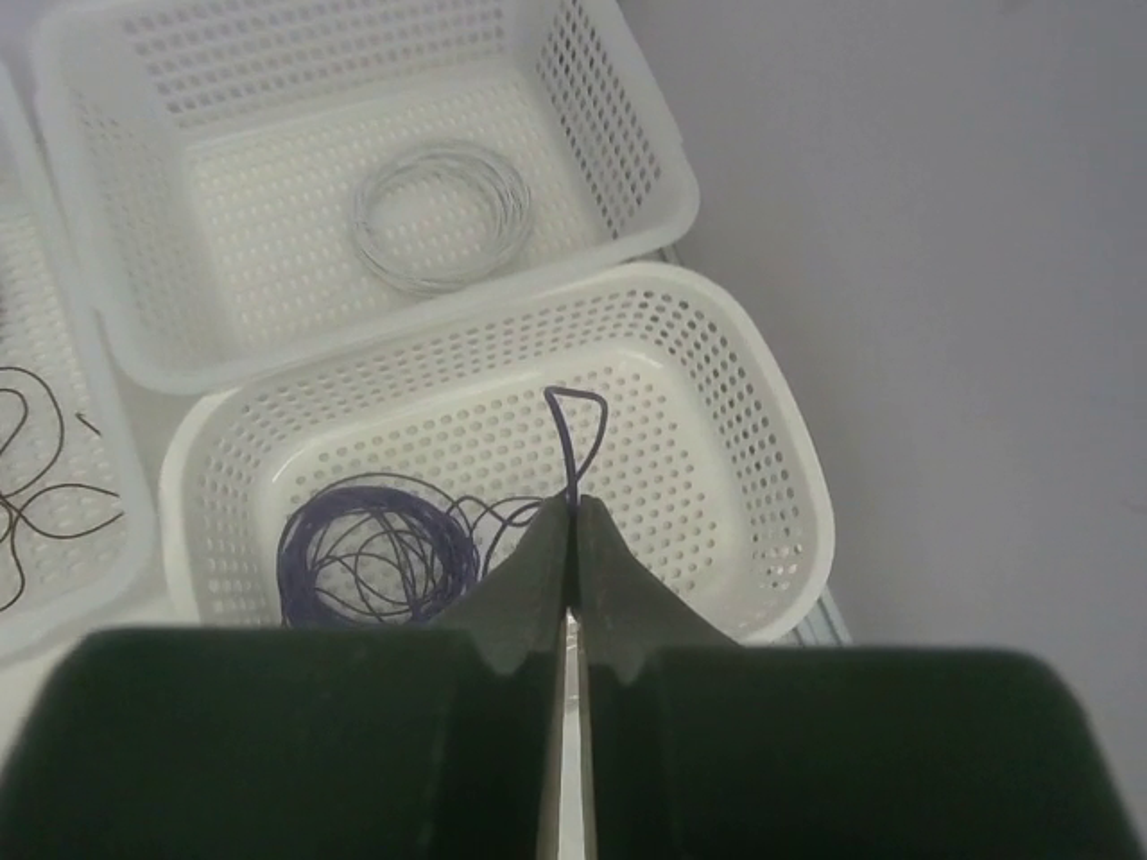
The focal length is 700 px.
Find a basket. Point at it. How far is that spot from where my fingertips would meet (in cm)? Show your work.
Where the fingertips would meet: pixel (569, 521), depth ≈ 14.9 cm
Basket: pixel (217, 129), depth ≈ 51.1 cm
Ahead = object depth - fingertip depth = 51.1 - 14.9 = 36.2 cm
Right of the fingertips ≈ -26.3 cm
Down from the fingertips ≈ -24.6 cm
Total distance = √(ahead² + right² + down²) = √(36.2² + (-26.3)² + (-24.6)²) = 51.1 cm
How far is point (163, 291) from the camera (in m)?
0.418
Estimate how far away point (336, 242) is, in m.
0.507
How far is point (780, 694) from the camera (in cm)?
3.2
